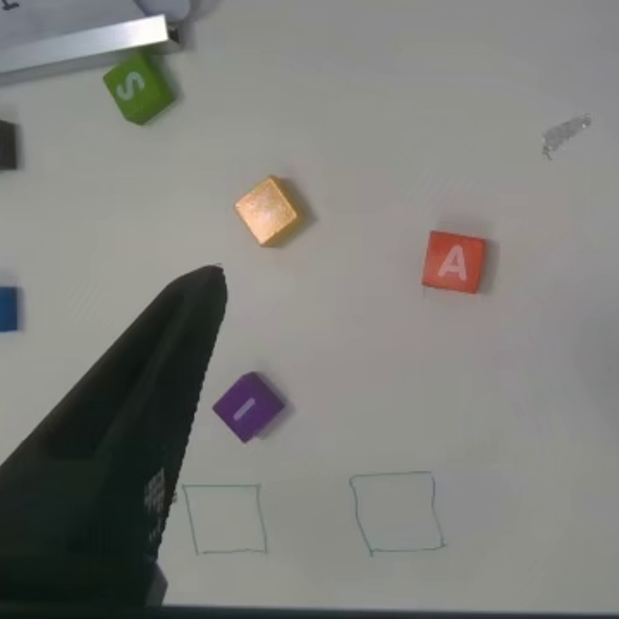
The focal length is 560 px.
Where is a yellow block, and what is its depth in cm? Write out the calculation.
Pixel: (265, 208)
Endpoints: (253, 190), (284, 235)
Span in pixels = sqrt((284 - 253)^2 + (235 - 190)^2) = 55 px
Actual span ≈ 3.1 cm
Distance = focal length * actual span / span in pixels = 560 * 3.1 / 55 = 31.6 cm
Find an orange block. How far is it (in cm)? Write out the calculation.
Pixel: (456, 251)
Endpoints: (450, 290), (459, 235)
Span in pixels = sqrt((459 - 450)^2 + (290 - 235)^2) = 56 px
Actual span ≈ 2.9 cm
Distance = focal length * actual span / span in pixels = 560 * 2.9 / 56 = 29.0 cm
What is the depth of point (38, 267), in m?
0.365
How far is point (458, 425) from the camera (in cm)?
32.1
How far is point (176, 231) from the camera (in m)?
0.346
